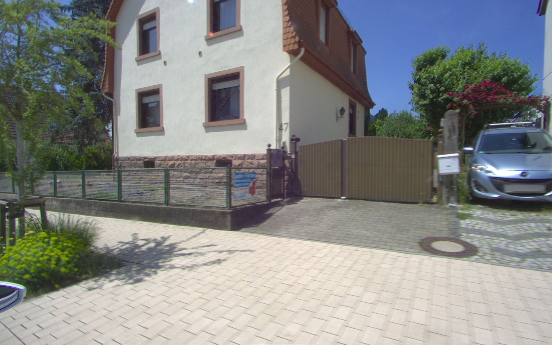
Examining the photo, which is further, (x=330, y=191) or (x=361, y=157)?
(x=330, y=191)

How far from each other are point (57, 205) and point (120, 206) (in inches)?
154

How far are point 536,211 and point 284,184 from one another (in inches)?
214

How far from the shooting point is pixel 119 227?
6.78 meters

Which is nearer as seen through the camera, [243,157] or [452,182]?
[452,182]

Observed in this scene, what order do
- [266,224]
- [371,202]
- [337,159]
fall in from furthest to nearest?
[337,159], [371,202], [266,224]

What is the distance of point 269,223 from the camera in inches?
242

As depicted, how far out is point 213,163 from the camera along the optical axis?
9607 mm

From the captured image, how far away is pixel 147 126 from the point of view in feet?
38.6

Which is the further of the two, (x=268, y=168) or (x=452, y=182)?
(x=268, y=168)

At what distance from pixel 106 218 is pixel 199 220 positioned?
3.50m

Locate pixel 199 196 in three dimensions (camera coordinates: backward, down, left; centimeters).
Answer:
(-795, 52, 217)

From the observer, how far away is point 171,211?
22.3ft

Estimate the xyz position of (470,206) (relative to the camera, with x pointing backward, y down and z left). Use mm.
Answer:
(-5884, 580, -4049)

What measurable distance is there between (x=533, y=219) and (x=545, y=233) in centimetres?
65

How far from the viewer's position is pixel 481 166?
600cm

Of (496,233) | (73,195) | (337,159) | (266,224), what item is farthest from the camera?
(73,195)

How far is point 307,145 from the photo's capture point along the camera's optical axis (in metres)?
8.89

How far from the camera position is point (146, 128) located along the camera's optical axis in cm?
1140

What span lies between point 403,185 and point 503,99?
8475 millimetres

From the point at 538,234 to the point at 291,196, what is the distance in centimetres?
528

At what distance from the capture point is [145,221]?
7252mm

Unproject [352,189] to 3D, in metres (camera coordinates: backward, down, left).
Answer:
(-7.29, 0.29, -1.96)
